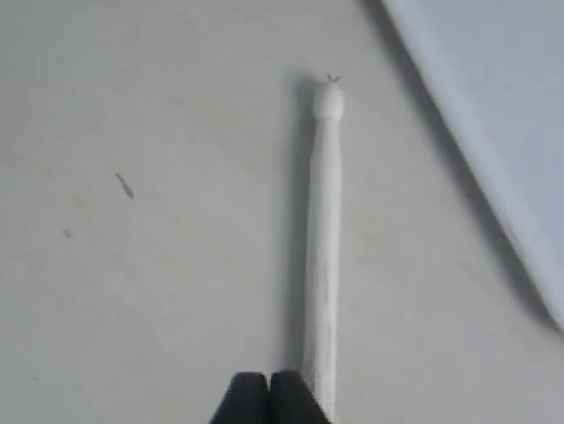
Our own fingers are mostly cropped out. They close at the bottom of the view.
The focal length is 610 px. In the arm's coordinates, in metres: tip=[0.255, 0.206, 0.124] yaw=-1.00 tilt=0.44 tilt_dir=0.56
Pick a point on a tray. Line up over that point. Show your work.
Tray: at (538, 123)
Spot straight below the gripper: (258, 350)
Gap right in the picture ≈ 0.133 m
Gap up in the picture ≈ 0.109 m
Picture right, in the arm's axes = (cos(yaw), sin(yaw)) = (cos(-1.00), sin(-1.00)) = (0.540, -0.841)
Picture up, in the arm's axes = (-sin(yaw), cos(yaw)) = (0.841, 0.540)
Move = gap right × picture right + gap up × picture up = 0.133 × (0.540, -0.841) + 0.109 × (0.841, 0.540) = (0.163, -0.053) m
Goal = tip + move = (0.255, 0.206) + (0.163, -0.053) = (0.418, 0.153) m
Distance to move = √(0.163² + (-0.053)²) = 0.171 m
Lined up before the move (within 0.02 m)? 0.171 ≥ 0.02, so no
